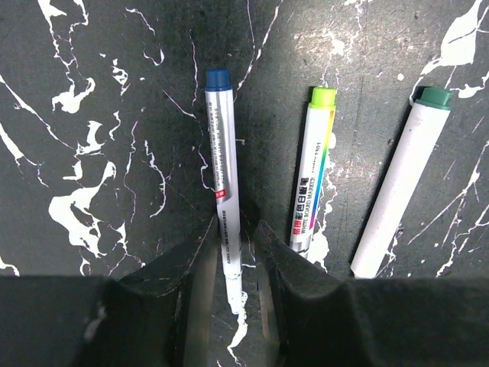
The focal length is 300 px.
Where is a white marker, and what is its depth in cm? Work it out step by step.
Location: (430, 111)
Opposite edges: (385, 176), (414, 189)
Span in pixels = √((414 - 385)² + (189 - 176)²) = 32 px
Real span ≈ 1.3 cm
Distance from the camera = focal length × real span / span in pixels = 300 × 1.3 / 32 = 12.2 cm
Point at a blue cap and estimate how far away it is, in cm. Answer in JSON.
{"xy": [218, 76], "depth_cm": 10.9}
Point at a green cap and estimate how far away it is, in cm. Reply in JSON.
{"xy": [323, 99], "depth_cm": 11.5}
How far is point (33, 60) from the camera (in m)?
0.123
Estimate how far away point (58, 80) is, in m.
0.126
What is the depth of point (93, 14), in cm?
11.5
